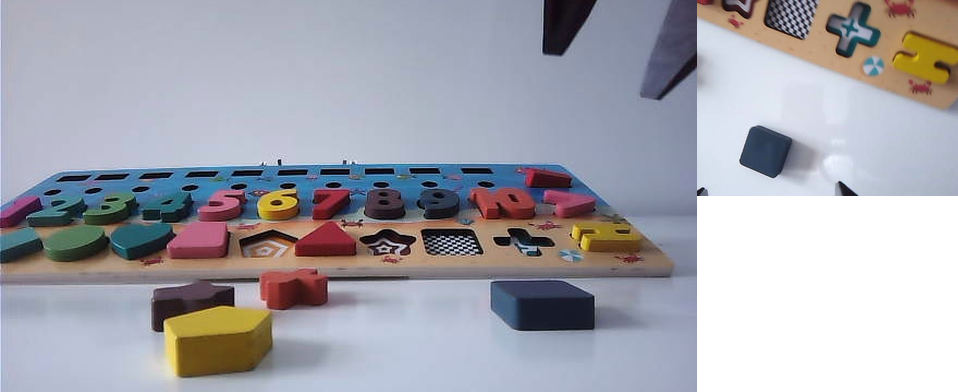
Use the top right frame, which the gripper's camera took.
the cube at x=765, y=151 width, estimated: 34 mm
